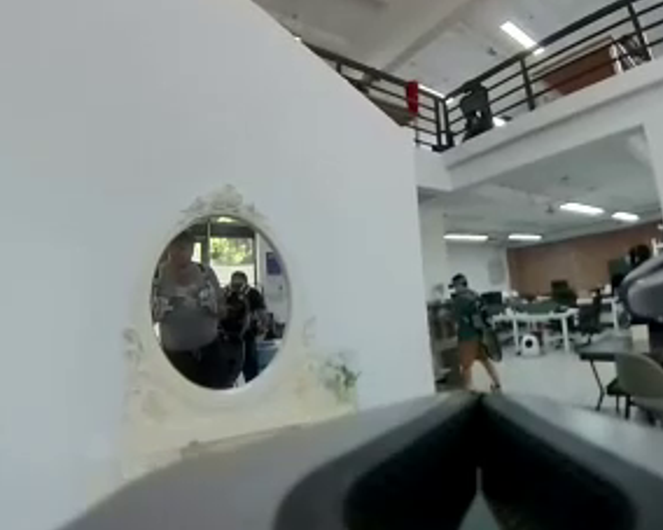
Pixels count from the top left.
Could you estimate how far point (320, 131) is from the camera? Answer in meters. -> 1.491
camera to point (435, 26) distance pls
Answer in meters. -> 4.152
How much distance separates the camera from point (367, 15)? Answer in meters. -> 5.006
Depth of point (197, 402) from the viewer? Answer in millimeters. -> 1177
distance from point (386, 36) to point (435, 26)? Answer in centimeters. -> 103.3
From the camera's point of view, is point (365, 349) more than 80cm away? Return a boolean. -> true
